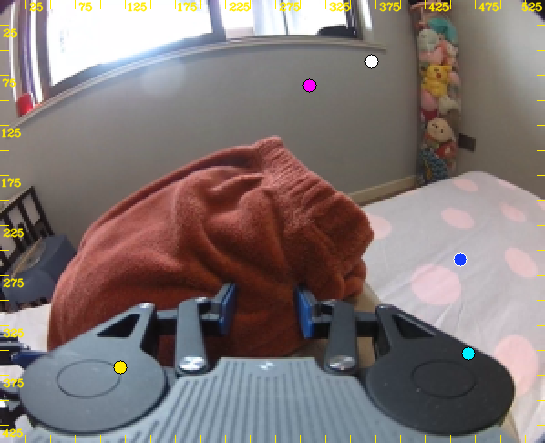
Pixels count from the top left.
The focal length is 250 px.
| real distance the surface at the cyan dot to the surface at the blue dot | 30.6 cm |
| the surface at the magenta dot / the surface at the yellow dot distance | 121.0 cm |
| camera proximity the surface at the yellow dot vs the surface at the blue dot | The surface at the yellow dot |
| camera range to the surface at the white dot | 101.8 cm |
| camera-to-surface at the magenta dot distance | 101.7 cm |
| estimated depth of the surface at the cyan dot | 4.9 cm |
